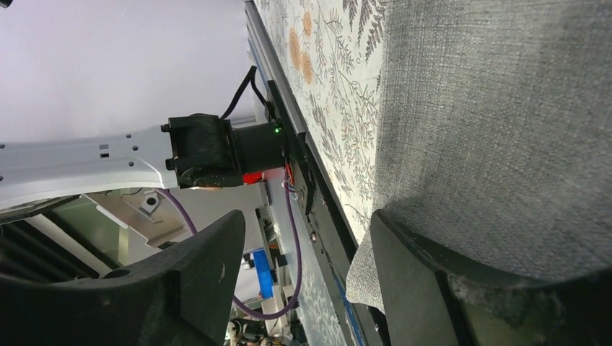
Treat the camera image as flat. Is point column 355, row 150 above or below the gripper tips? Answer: Above.
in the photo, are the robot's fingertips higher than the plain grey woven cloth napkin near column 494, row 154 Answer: No.
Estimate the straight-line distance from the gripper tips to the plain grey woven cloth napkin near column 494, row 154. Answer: 0.082 meters.
